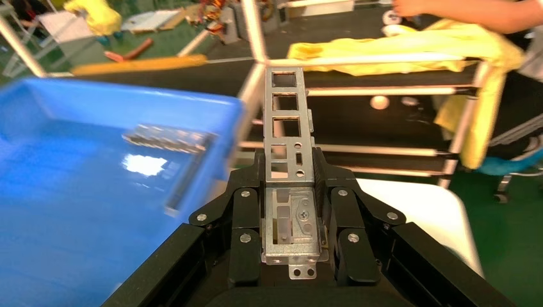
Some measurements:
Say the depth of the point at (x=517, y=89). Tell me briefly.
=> Close to 943 mm.
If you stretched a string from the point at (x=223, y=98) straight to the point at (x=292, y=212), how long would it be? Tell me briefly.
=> That's roughly 254 mm.
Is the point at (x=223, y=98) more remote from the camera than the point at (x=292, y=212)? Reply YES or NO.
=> YES
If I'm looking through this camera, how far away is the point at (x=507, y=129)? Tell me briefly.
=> Roughly 980 mm from the viewpoint.
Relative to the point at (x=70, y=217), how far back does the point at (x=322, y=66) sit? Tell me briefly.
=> 627 mm behind.
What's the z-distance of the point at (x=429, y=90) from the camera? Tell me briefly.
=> The depth is 865 mm.
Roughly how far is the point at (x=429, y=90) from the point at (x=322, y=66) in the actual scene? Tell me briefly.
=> I'd say 345 mm.
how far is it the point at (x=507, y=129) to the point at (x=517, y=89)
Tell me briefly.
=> ~137 mm
